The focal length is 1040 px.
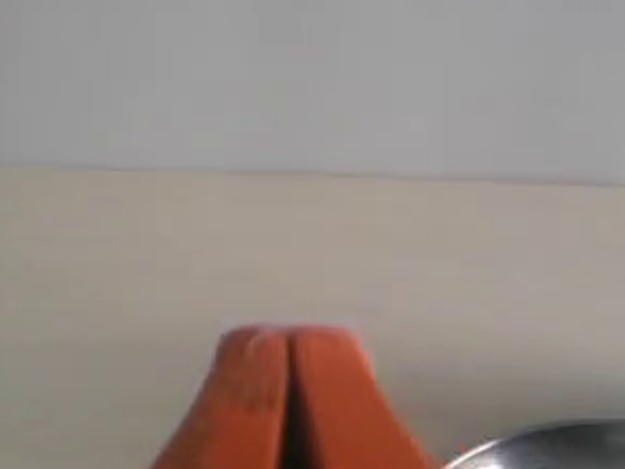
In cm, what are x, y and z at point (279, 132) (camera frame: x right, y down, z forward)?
(-2.2, -6.8, 68.3)

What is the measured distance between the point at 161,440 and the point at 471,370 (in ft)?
0.51

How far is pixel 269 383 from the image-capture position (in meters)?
0.10

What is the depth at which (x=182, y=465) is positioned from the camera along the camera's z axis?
0.288ft

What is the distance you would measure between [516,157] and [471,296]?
0.16 metres

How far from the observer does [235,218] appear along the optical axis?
2.094ft

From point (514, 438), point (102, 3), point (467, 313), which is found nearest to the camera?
point (514, 438)

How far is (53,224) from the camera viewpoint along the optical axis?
61.5cm

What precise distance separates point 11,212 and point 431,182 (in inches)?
10.85

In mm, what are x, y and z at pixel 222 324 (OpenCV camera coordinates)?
(-46, 45, 534)

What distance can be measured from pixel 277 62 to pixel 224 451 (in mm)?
583

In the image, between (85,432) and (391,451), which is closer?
(391,451)

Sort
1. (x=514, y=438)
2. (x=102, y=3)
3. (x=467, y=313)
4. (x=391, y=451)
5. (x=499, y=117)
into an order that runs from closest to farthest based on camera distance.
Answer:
(x=391, y=451) < (x=514, y=438) < (x=467, y=313) < (x=102, y=3) < (x=499, y=117)

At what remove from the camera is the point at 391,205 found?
672mm

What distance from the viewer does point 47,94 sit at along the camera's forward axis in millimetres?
657

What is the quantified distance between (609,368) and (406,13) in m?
0.25

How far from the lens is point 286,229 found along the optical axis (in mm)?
632

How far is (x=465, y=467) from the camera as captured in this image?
17.13 inches

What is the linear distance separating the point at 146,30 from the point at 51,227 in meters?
0.14

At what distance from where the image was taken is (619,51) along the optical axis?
0.68 meters

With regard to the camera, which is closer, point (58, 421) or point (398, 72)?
point (58, 421)

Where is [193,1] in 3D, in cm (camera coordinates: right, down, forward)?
(-7.4, -14.5, 63.4)

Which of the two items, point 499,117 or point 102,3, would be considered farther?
point 499,117
